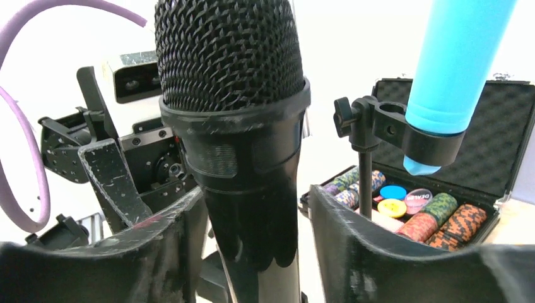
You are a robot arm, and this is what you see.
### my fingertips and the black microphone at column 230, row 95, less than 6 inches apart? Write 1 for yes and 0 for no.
1

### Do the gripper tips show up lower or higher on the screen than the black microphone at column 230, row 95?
lower

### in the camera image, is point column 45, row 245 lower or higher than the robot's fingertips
lower

